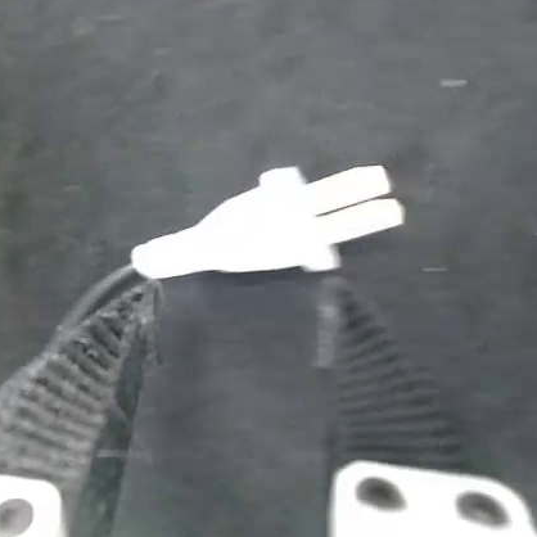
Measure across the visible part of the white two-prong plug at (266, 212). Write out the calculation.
Real size ≈ 2.2 cm
Edge pixels: (264, 172), (269, 269)
Size in pixels = √((269 - 264)² + (269 - 172)²) = 97 px
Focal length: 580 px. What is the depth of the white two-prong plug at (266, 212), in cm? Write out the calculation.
Depth = focal length × real size / size in pixels = 580 × 2.2 / 97 = 13.2 cm
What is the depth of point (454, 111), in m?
0.121
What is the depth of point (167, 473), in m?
0.146
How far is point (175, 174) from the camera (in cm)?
13.0
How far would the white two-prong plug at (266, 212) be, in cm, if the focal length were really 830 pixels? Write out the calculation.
Depth = focal length × real size / size in pixels = 830 × 2.2 / 97 = 18.8 cm
